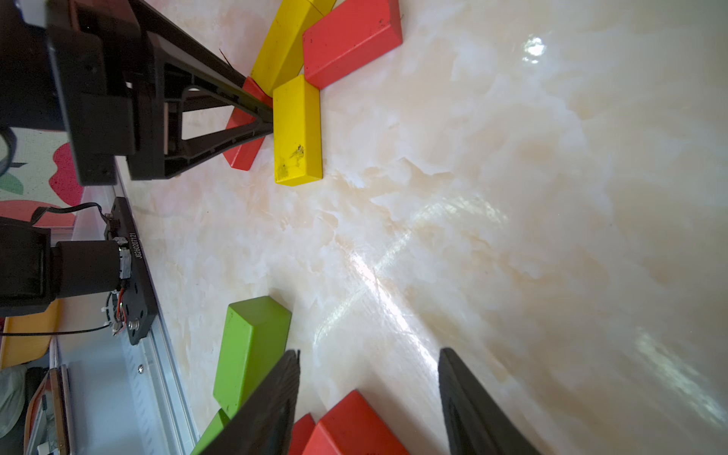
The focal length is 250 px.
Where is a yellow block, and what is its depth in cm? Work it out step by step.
Location: (297, 106)
Endpoints: (273, 131), (320, 129)
Span in pixels = sqrt((320 - 273)^2 + (131 - 129)^2) = 47 px
Actual span: about 3.2 cm
Distance from the camera = focal length * actual span / span in pixels = 250 * 3.2 / 47 = 17.0 cm
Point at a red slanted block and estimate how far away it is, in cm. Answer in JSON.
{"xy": [350, 432], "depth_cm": 12.1}
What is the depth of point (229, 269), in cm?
22.0
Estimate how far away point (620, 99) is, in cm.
9.1
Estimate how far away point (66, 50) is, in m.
0.10
